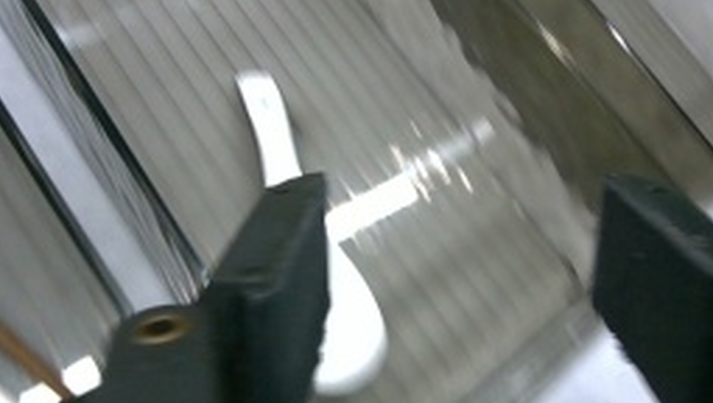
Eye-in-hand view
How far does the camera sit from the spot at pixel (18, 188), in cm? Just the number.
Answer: 22.7
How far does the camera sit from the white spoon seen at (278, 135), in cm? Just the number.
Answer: 25.0
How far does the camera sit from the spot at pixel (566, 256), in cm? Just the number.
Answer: 27.3
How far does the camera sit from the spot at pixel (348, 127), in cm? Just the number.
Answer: 27.3
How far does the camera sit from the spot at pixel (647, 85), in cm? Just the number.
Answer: 22.8
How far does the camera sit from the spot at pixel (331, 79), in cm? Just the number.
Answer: 28.1
